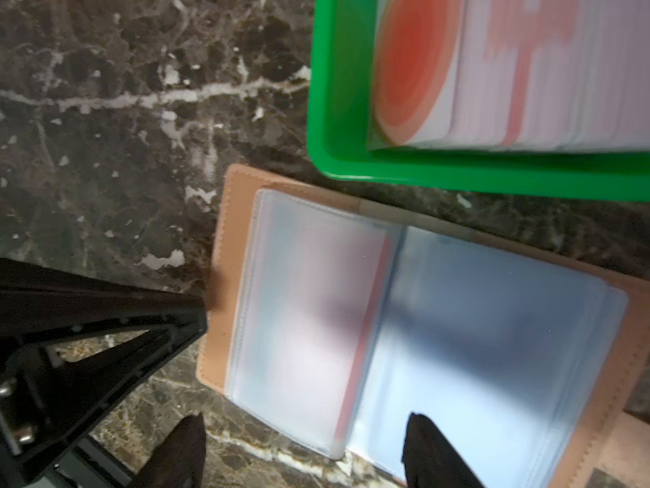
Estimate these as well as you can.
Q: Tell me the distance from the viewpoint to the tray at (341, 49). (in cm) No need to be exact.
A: 11 centimeters from the camera.
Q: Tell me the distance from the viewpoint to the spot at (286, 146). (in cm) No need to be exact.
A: 15 centimeters from the camera.
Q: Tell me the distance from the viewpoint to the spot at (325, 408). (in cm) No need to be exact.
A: 15 centimeters from the camera.
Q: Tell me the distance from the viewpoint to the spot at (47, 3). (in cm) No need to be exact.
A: 19 centimeters from the camera.
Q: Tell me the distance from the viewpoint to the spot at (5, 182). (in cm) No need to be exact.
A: 23 centimeters from the camera.
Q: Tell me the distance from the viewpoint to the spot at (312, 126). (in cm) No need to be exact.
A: 11 centimeters from the camera.
